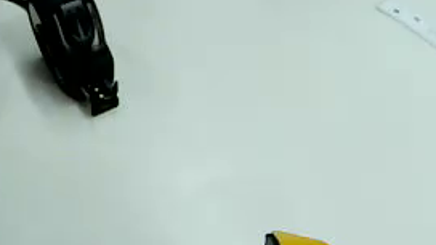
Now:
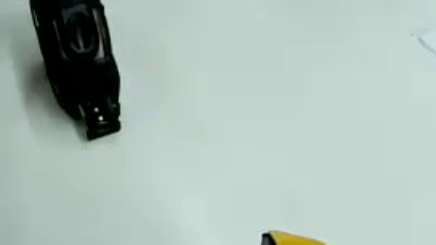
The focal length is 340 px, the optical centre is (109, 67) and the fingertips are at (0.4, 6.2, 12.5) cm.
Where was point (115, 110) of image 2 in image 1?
[113, 89]
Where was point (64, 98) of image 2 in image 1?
[67, 83]
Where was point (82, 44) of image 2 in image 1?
[82, 32]
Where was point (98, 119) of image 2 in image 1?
[99, 96]
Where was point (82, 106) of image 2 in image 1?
[84, 88]
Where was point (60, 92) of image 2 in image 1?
[62, 77]
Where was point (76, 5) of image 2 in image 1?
[72, 1]
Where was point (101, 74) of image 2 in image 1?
[98, 59]
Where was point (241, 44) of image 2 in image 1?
[214, 25]
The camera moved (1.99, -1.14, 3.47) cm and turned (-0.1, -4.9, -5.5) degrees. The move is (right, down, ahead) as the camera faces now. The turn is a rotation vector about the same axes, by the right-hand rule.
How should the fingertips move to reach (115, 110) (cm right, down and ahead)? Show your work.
Same point in image 1: (113, 89)
Lens distortion: small
Corrected for the turn = (113, 89) rotated by (0.1, 4.9, 5.5) degrees = (140, 90)
Shift in x = 140 − 115 = 25 px
Pixels from centre = 140 − 109 = 31 px
Depth = (focal length × move right − pixels from centre × move ahead) / shift = (340 × 1.99 − 31 × 3.47) / 25 = (676.6 − 107.57) / 25 = 569.03 / 25 = 22.8 cm
Right of the camera = (x − centre x) × depth / focal length = (115 − 109) × 22.8 / 340 = 0.4 cm
Down from the camera = (y − centre y) × depth / focal length = (110 − 67) × 22.8 / 340 = 2.9 cm
Offset = (right, down, depth) − fingertips = (0.4, 2.9, 22.8) − (0.4, 6.2, 12.5) = (0.0, -3.3, 10.3) cm
Would the fingertips close on that exact spot? no
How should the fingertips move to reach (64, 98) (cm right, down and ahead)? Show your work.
Same point in image 1: (67, 83)
Lens distortion: small
Corrected for the turn = (67, 83) rotated by (0.1, 4.9, 5.5) degrees = (95, 80)
Shift in x = 95 − 64 = 31 px
Pixels from centre = 95 − 109 = -14 px
Depth = (focal length × move right − pixels from centre × move ahead) / shift = (340 × 1.99 − (-14) × 3.47) / 31 = (676.6 − (-48.58)) / 31 = 725.18 / 31 = 23.4 cm
Right of the camera = (x − centre x) × depth / focal length = (64 − 109) × 23.4 / 340 = -3.1 cm
Down from the camera = (y − centre y) × depth / focal length = (98 − 67) × 23.4 / 340 = 2.1 cm
Offset = (right, down, depth) − fingertips = (-3.1, 2.1, 23.4) − (0.4, 6.2, 12.5) = (-3.5, -4.1, 10.9) cm
Would the fingertips close on that exact spot? no
